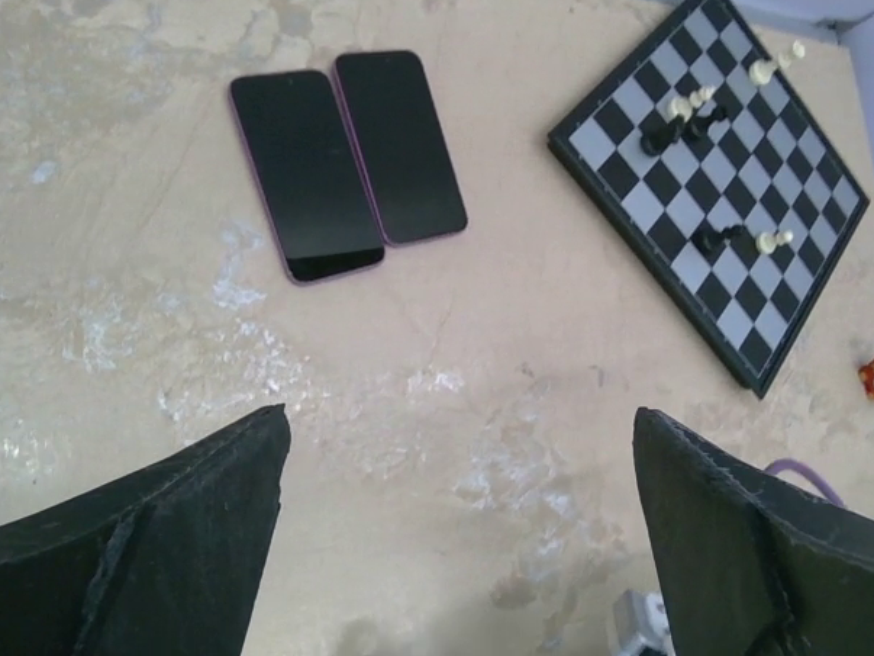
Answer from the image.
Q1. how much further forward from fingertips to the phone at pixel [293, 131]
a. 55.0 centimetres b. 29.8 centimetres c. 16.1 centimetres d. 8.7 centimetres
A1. b

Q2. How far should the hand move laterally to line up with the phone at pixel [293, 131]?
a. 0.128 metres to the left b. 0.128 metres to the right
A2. a

